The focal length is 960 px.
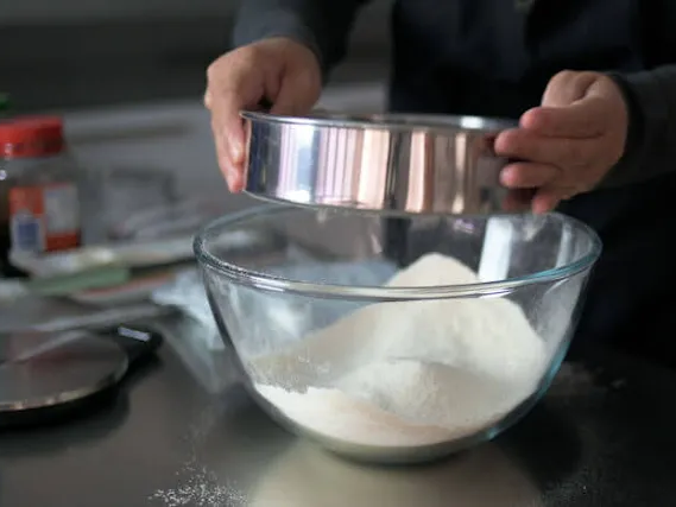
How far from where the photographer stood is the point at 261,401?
56cm

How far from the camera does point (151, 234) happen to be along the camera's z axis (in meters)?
1.04

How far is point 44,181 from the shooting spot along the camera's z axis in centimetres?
96

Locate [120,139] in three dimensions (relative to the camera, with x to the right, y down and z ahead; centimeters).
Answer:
(-36, -19, 159)

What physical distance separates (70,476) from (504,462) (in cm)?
24

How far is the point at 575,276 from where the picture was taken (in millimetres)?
545

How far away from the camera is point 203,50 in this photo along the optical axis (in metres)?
1.78

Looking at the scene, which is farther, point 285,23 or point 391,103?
point 391,103

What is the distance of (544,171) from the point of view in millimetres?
525

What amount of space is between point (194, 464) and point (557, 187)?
261 millimetres

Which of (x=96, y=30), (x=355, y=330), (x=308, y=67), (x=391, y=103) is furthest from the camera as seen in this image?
(x=96, y=30)

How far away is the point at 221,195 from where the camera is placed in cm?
132

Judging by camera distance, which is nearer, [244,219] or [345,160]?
[345,160]

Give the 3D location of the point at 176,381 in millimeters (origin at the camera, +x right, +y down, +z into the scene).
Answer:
(-112, 89, 663)

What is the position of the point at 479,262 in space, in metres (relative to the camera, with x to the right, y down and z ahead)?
(0.11, 0.01, 0.71)

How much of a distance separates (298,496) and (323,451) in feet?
0.19

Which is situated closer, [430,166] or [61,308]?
[430,166]

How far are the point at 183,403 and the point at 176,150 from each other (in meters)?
1.10

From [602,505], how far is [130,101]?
4.33ft

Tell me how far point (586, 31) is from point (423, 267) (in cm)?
31

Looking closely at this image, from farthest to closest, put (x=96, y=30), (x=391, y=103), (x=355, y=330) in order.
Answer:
(x=96, y=30), (x=391, y=103), (x=355, y=330)

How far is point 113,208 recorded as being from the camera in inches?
45.3

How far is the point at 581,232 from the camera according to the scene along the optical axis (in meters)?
0.64
